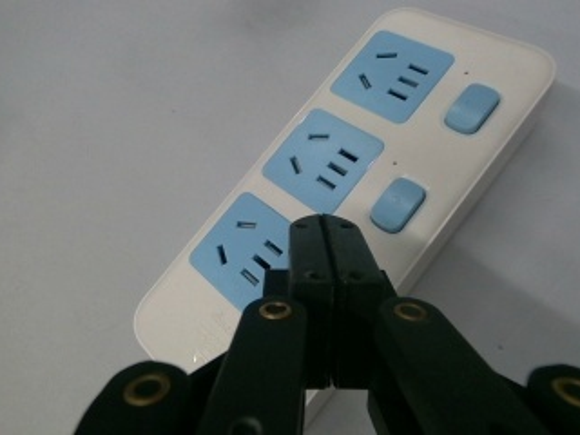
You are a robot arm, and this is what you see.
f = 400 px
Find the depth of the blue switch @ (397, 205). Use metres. around 0.127 m
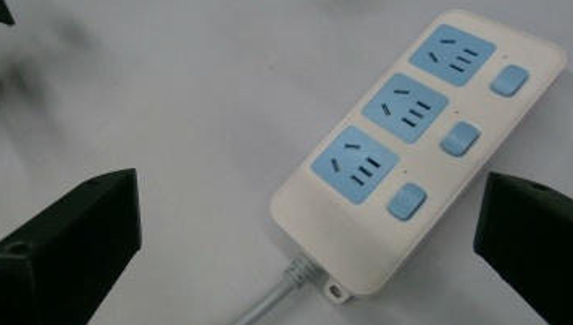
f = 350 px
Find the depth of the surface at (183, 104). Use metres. around 0.270 m
